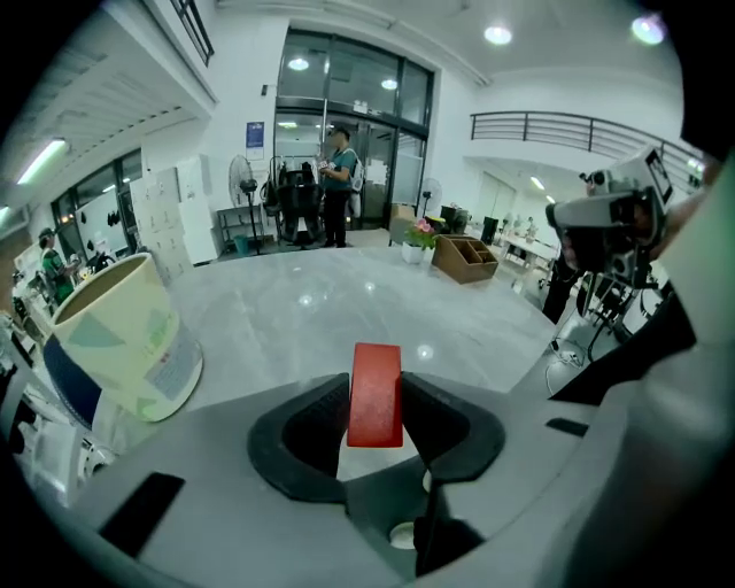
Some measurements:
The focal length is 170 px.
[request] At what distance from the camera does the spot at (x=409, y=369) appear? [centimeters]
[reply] 26.7 cm
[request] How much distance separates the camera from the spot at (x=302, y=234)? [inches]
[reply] 74.8 in
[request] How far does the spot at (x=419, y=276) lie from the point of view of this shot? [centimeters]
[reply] 55.4 cm
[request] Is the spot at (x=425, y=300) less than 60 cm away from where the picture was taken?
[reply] Yes
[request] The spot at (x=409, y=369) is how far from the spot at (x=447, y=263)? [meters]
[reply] 0.431 m
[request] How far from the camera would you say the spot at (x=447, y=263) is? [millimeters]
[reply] 575 mm
